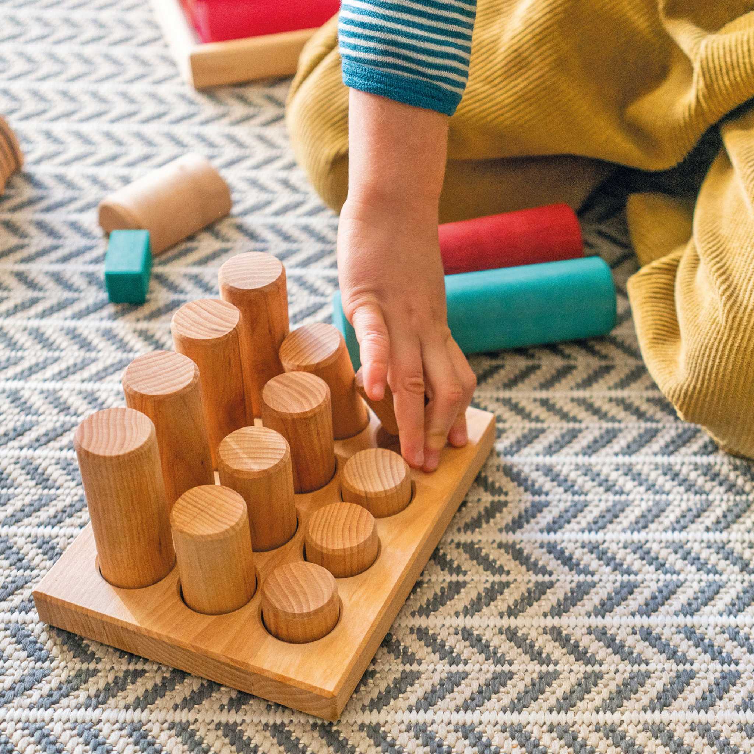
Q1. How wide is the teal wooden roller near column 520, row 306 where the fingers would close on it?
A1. Best guess: 4.4 cm.

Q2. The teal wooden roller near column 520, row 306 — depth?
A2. The depth is 72.8 cm.

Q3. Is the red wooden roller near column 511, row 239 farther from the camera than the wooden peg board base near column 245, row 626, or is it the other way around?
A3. the red wooden roller

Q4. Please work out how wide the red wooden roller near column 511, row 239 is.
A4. About 3.2 cm.

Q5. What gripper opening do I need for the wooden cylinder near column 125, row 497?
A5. I'd say 3.2 cm.

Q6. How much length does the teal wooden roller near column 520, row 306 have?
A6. About 15.4 cm.

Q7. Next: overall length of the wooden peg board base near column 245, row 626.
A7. around 20.1 cm

